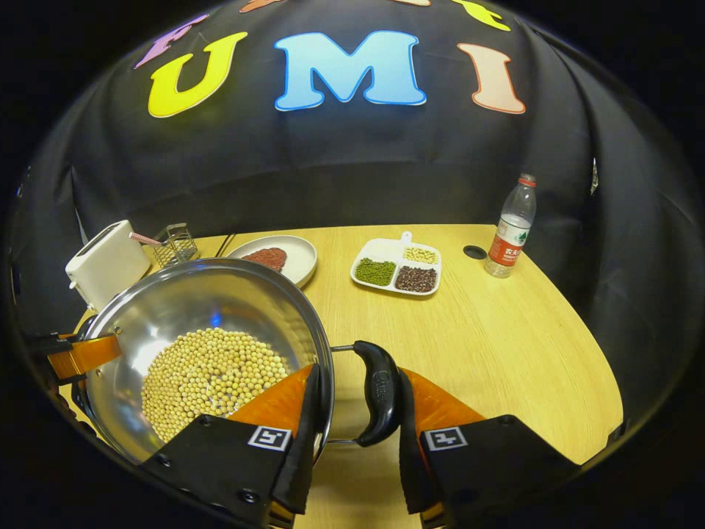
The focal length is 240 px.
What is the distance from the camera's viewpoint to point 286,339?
203mm

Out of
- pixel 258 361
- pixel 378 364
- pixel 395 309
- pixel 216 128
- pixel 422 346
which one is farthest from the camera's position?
pixel 216 128

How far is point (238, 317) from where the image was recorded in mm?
230

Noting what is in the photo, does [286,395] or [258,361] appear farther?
[258,361]

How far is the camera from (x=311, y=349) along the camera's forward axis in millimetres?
165

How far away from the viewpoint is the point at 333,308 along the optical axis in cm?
37.0

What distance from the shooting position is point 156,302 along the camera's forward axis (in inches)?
8.14

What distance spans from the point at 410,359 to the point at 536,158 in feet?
2.34

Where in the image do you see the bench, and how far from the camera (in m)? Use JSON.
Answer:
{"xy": [494, 345], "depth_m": 0.281}

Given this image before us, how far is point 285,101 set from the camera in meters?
0.41

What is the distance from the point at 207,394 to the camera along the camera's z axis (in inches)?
6.24

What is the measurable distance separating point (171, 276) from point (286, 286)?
158 mm

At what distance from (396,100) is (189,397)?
68.9 cm

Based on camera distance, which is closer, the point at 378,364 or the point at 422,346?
the point at 378,364

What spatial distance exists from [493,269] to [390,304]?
23.0 centimetres

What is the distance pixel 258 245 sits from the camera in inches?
19.46

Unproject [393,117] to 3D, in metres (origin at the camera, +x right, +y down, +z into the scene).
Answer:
(0.093, -0.392, 0.450)

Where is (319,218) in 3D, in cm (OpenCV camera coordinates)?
(-8.8, -13.7, 60.4)
